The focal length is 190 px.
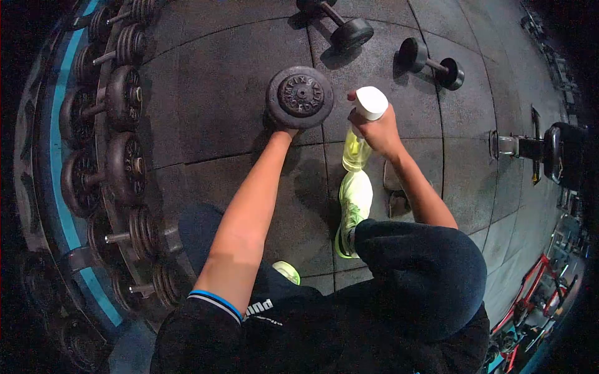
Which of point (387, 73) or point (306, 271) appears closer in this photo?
point (387, 73)

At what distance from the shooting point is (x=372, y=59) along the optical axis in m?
0.531

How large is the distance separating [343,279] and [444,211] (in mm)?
550

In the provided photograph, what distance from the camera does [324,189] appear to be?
0.638 m

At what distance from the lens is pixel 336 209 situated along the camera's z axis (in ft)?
2.144

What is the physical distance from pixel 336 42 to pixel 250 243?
2.178 feet

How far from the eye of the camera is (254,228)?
1.000 ft

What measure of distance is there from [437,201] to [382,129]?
0.174 m

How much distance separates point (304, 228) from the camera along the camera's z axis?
66.8cm

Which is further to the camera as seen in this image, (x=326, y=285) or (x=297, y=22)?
(x=326, y=285)

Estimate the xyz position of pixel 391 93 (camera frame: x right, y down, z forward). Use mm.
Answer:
(318, -341, 555)

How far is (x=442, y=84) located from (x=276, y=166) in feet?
2.474

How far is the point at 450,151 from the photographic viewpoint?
2.001ft

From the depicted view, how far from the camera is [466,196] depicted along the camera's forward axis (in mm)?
655

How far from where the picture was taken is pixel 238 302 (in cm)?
21.9

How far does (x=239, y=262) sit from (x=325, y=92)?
35.5 centimetres

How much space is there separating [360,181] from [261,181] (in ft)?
1.151

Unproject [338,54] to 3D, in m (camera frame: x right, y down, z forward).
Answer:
(0.131, -0.461, 0.524)

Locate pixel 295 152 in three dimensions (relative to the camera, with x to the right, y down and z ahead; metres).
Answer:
(-0.013, -0.122, 0.612)

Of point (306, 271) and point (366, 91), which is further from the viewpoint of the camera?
point (306, 271)

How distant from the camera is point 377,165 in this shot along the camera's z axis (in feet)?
2.066
